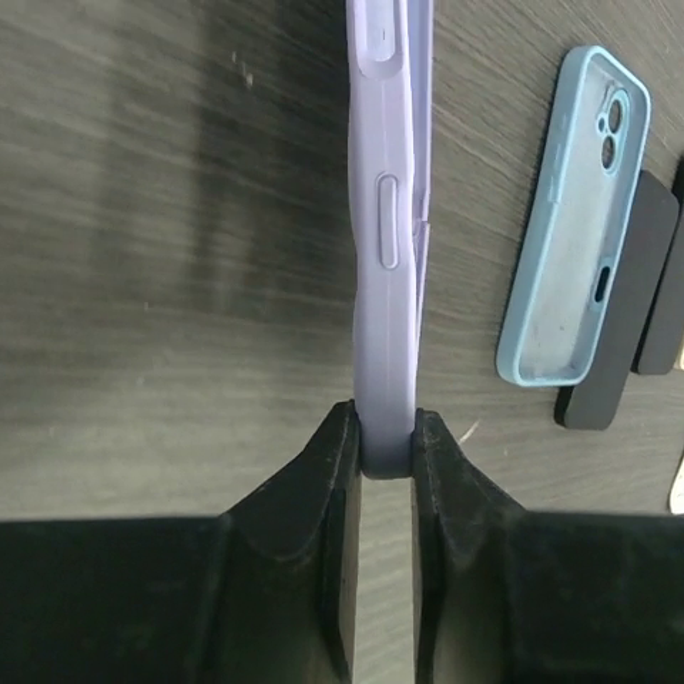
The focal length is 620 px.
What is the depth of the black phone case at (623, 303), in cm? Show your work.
Actual size ≈ 14.9 cm
Edge pixels: (578, 428), (666, 189)
Size in the image = √((666 - 578)² + (428 - 189)²) = 255 px
Depth = focal length · actual size / size in the image = 620 · 14.9 / 255 = 36.2 cm
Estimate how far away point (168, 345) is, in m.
0.160
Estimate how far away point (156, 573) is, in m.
0.033
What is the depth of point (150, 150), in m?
0.144
